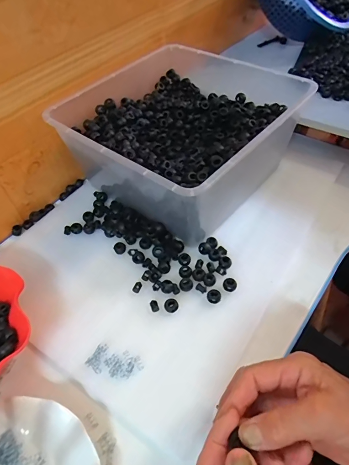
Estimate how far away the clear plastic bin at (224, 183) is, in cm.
52.9
